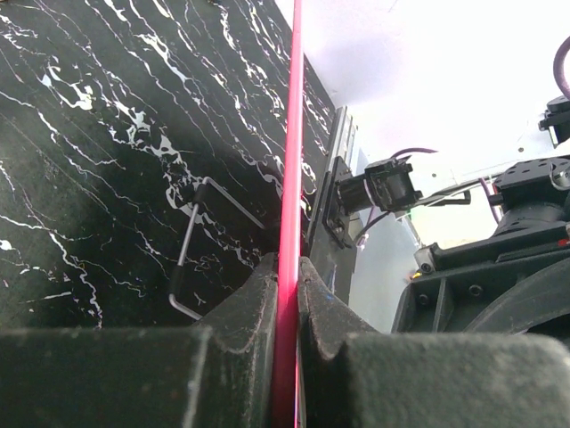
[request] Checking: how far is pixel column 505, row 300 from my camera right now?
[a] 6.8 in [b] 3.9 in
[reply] [a] 6.8 in
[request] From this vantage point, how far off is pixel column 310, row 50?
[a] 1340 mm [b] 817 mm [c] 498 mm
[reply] [b] 817 mm
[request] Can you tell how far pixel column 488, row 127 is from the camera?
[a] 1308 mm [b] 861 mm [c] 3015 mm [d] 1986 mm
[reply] [b] 861 mm
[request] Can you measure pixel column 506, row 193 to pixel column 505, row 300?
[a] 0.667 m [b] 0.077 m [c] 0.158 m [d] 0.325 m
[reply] [c] 0.158 m
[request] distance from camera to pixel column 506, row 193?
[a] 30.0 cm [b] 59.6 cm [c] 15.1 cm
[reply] [a] 30.0 cm
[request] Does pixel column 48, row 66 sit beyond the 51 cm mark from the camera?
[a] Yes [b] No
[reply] [b] No
